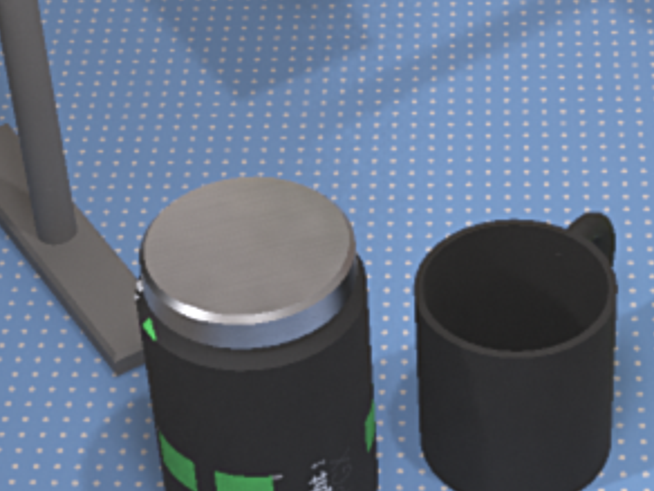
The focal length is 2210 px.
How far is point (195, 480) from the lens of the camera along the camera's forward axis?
767 millimetres

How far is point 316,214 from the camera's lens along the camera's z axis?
744 millimetres

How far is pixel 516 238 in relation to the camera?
0.81 metres

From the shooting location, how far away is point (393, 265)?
2.971ft

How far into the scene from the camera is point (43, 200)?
89.2 cm

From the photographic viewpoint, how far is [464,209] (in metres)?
0.93

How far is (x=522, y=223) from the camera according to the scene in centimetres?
80.5
